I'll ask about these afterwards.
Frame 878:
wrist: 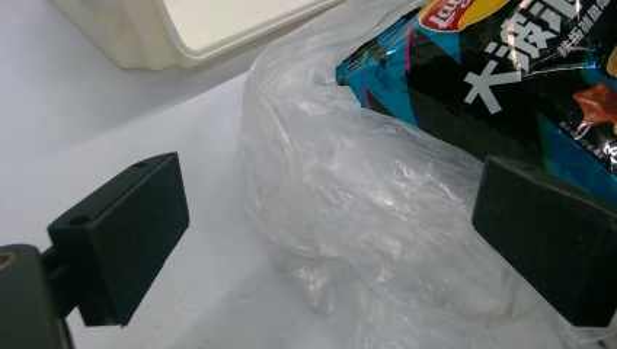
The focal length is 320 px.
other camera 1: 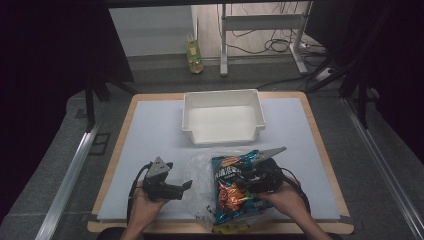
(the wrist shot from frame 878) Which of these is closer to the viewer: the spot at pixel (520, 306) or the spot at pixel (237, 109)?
spot at pixel (520, 306)

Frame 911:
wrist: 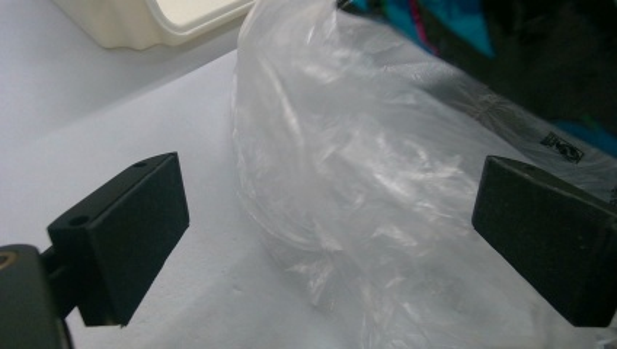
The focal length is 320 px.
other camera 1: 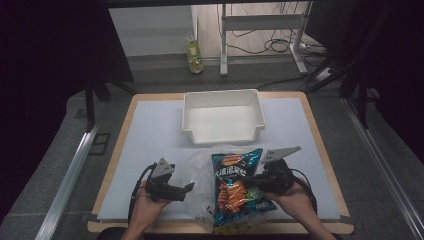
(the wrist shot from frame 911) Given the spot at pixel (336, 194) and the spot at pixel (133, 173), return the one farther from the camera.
spot at pixel (336, 194)

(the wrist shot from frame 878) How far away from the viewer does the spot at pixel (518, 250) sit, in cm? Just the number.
7.8

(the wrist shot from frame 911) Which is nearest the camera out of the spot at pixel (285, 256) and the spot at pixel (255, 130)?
spot at pixel (285, 256)

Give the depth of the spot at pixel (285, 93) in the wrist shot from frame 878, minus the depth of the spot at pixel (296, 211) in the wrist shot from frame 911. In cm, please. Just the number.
6.3

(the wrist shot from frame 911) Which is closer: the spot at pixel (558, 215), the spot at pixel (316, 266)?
spot at pixel (558, 215)

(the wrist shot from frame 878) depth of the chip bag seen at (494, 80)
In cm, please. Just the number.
15.2

